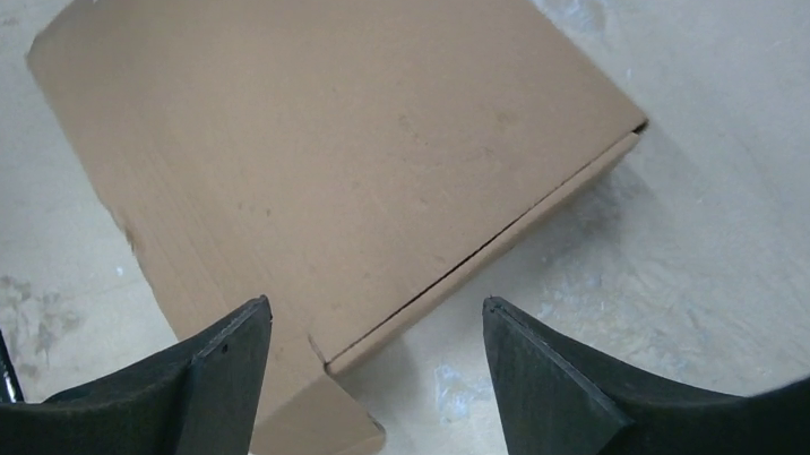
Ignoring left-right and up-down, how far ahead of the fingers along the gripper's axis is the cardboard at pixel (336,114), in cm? 12.0 cm
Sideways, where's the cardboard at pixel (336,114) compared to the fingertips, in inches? 0.8 in left
